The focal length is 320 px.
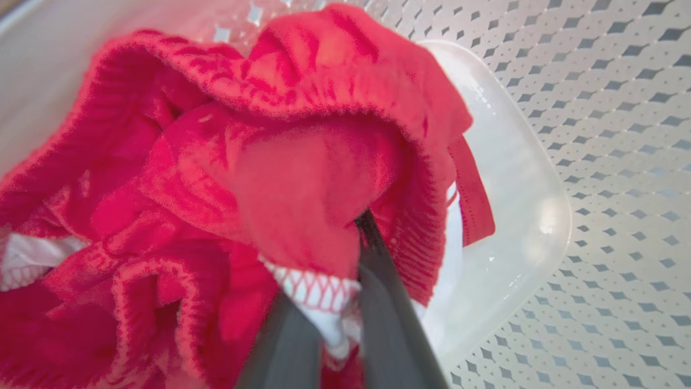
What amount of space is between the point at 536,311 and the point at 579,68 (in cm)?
15.5

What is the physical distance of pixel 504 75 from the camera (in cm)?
20.4

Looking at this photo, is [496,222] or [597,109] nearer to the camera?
[597,109]

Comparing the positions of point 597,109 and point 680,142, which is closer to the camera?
point 680,142

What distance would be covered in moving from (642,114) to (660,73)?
24 millimetres

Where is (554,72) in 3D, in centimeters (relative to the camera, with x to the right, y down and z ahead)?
(11.7, -6.8, 18.1)

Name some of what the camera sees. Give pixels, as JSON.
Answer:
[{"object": "clothing", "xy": [305, 181]}]

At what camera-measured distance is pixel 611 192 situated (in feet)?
0.649

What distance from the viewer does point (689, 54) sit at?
12.6 centimetres

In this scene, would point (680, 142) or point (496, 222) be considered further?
point (496, 222)

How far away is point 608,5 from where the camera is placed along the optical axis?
0.136m

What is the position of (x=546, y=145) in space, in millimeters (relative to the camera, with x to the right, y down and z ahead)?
(135, -33, 219)

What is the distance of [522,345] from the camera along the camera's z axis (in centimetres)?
20.8

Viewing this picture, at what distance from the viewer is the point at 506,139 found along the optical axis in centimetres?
22.8

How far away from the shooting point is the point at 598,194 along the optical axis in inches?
8.12

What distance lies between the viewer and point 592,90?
17.1 centimetres

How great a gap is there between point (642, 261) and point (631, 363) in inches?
2.35

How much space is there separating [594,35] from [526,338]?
17.8 cm
